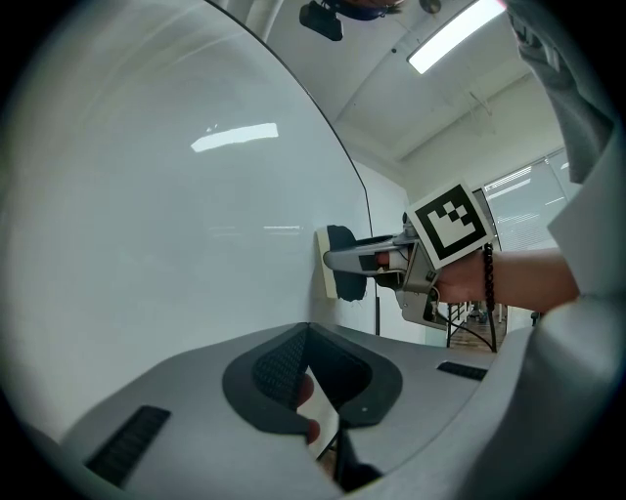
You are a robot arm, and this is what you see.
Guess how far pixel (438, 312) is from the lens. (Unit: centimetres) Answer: Close to 13.6 cm.
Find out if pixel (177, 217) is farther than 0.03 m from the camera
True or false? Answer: true
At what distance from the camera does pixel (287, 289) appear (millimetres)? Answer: The camera is 162 mm from pixel (287, 289).
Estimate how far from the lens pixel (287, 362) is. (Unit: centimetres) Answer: I'd say 7.7 cm.
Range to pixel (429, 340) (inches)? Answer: Somewhere near 55.5 in.
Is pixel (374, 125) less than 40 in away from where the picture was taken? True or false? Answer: false
